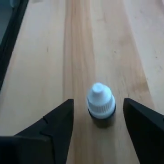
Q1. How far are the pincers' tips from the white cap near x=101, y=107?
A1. 0.028 meters

